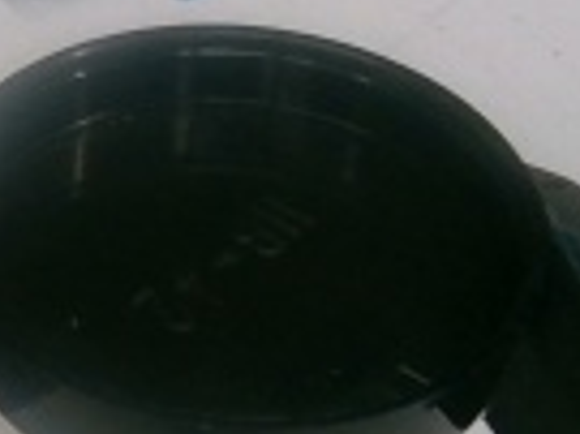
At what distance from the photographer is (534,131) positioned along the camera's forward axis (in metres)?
0.243

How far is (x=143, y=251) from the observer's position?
8.9 cm

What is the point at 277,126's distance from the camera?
0.314 feet

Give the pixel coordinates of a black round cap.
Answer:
(238, 281)

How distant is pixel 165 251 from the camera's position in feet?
0.293

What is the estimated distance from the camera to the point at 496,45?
0.258 meters

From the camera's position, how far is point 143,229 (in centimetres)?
9.0

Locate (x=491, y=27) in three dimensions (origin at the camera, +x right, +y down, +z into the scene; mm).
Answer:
(53, -51, 261)

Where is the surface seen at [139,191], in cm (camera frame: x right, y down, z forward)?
(-1.5, -0.3, 9.2)

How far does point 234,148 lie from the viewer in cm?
9.5

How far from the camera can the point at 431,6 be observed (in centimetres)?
26.0
